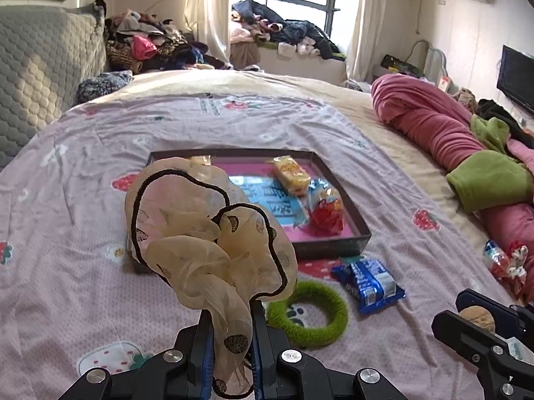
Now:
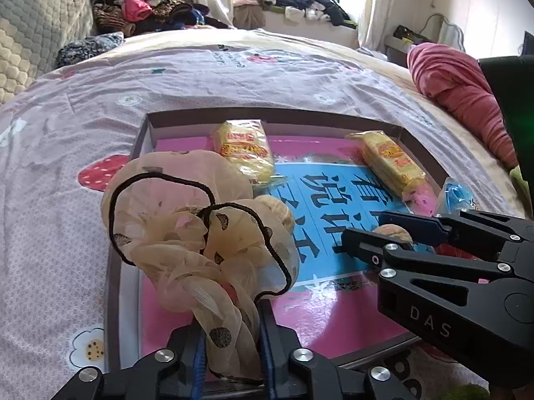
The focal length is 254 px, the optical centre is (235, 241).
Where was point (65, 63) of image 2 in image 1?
[84, 97]
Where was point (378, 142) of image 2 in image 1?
[283, 163]
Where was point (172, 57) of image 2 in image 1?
[170, 104]
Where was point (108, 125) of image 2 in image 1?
[128, 156]
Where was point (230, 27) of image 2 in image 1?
[226, 65]
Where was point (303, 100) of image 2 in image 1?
[250, 140]
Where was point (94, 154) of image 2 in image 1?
[121, 173]
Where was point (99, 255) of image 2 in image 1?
[125, 217]
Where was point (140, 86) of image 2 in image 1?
[146, 131]
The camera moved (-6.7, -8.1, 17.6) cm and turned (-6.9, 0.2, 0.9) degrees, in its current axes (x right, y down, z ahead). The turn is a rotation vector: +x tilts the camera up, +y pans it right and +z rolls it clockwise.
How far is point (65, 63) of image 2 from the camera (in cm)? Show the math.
In image 1: (84, 97)
Lens distortion: too large to triangulate
Depth ≈ 60.6 cm
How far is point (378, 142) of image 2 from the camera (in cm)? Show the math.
In image 1: (283, 163)
Lens distortion: too large to triangulate
Depth ≈ 21.1 cm
